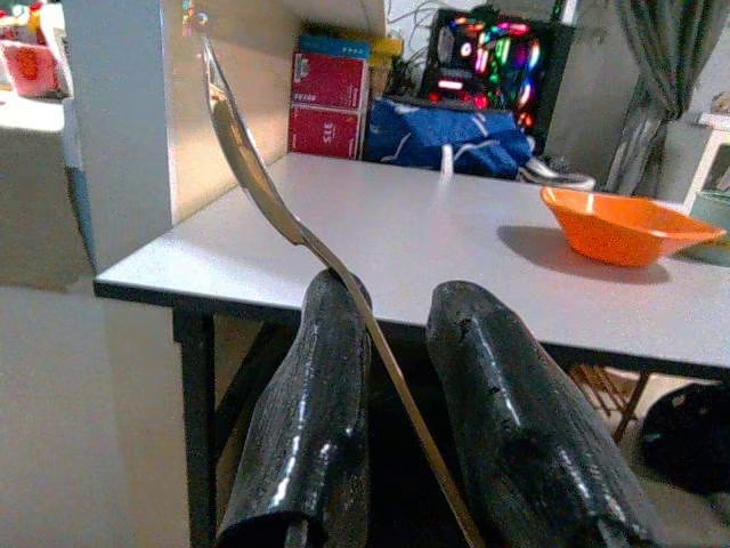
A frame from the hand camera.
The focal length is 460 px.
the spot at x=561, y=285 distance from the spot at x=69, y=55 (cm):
49.8
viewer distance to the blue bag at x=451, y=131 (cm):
97.5
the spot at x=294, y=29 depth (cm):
94.8
